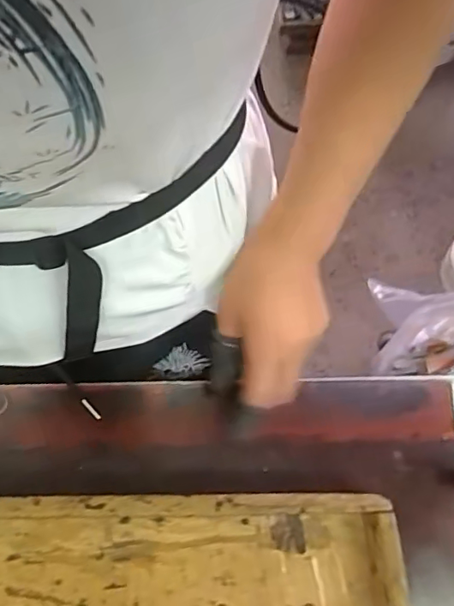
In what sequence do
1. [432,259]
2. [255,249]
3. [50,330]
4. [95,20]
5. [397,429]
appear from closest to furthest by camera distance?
[95,20] → [50,330] → [255,249] → [397,429] → [432,259]

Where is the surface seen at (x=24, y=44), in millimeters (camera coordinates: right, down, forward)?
(-66, -82, 162)

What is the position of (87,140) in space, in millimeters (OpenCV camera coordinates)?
(-56, -62, 199)

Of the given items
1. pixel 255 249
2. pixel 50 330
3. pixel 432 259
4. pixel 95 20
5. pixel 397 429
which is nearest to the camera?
pixel 95 20

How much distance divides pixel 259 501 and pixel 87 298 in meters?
0.204

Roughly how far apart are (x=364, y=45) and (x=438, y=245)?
104.4cm

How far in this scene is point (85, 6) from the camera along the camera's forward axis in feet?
0.525

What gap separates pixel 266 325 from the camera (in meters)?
0.394

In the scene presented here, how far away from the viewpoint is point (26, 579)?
0.372 m

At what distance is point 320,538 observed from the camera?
0.429 meters

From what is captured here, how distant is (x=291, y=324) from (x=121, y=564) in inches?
9.03

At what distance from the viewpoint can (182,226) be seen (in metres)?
0.370

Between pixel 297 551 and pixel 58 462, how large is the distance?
20.9 centimetres

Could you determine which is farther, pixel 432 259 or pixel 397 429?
pixel 432 259

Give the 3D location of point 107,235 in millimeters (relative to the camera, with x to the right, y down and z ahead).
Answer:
(-82, -44, 339)

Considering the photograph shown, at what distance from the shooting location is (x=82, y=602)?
1.228 ft

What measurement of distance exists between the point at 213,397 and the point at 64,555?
0.183 meters

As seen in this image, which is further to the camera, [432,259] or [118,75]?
[432,259]

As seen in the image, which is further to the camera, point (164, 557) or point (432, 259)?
point (432, 259)

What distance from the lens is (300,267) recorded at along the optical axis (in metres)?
0.394

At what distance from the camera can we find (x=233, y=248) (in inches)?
16.17

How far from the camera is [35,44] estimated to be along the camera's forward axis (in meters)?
0.163

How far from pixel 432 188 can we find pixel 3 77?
1.342 meters
